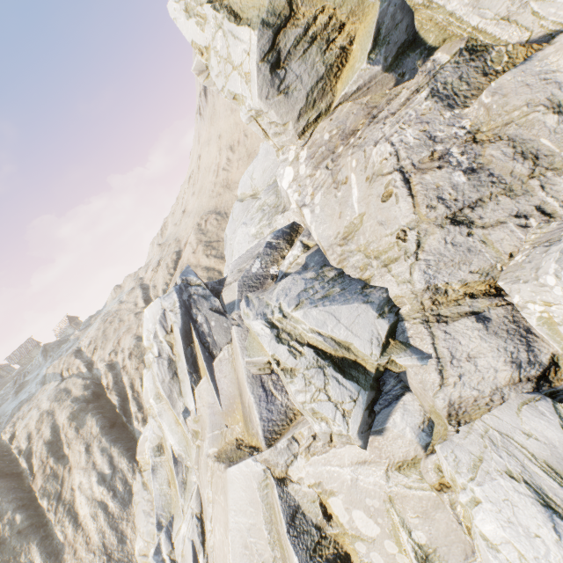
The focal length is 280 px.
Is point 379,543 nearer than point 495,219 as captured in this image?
No

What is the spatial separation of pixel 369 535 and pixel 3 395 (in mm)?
58572

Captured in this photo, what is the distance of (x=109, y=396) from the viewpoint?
22.7 meters

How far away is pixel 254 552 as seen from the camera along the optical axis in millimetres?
10016

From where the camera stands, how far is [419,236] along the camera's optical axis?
8.41 m

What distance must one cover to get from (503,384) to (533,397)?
0.59 metres

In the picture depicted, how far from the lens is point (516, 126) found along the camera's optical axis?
7.59 meters

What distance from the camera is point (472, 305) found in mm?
7648

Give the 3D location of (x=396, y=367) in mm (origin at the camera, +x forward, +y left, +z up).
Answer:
(8453, -3447, -2576)

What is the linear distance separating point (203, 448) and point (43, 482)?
52.9 feet

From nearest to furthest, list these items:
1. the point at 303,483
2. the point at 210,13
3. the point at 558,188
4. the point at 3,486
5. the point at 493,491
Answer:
the point at 493,491, the point at 558,188, the point at 303,483, the point at 210,13, the point at 3,486

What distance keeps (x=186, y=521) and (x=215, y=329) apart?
8.86 meters

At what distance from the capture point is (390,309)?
340 inches

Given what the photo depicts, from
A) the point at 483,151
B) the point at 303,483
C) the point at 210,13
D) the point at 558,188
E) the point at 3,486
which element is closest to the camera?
the point at 558,188

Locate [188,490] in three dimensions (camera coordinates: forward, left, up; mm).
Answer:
(13508, 4453, -10025)

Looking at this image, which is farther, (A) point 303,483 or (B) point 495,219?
(A) point 303,483

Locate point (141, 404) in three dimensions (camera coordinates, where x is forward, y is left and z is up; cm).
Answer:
(2047, 1020, -892)

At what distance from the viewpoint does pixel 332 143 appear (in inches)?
453

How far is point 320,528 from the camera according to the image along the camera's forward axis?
9016 millimetres

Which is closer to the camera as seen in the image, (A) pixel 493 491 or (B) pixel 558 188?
(A) pixel 493 491

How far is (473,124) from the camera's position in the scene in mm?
8234

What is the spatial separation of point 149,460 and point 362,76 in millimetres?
22070

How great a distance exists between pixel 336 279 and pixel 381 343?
9.03 feet
